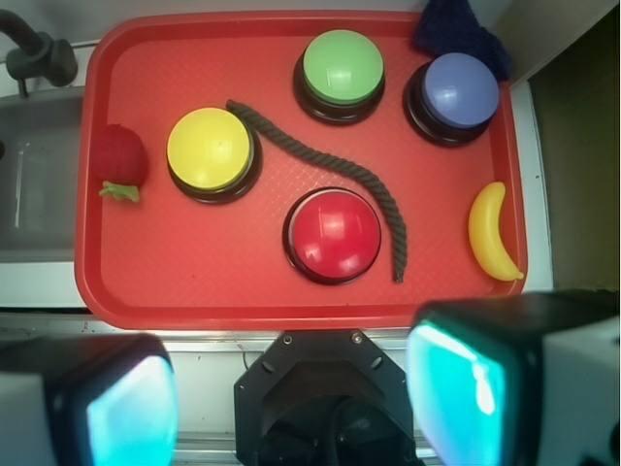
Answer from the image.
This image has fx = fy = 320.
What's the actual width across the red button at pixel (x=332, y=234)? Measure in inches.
3.1 inches or so.
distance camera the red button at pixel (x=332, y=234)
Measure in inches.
The camera is 9.9 inches from the red button at pixel (x=332, y=234).
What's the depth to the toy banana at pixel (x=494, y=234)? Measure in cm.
The depth is 26.3 centimeters.
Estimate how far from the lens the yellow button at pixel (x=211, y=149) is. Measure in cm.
The camera is 25.5 centimeters from the yellow button at pixel (x=211, y=149).
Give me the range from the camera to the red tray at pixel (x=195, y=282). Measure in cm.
I'd say 28.0 centimeters.
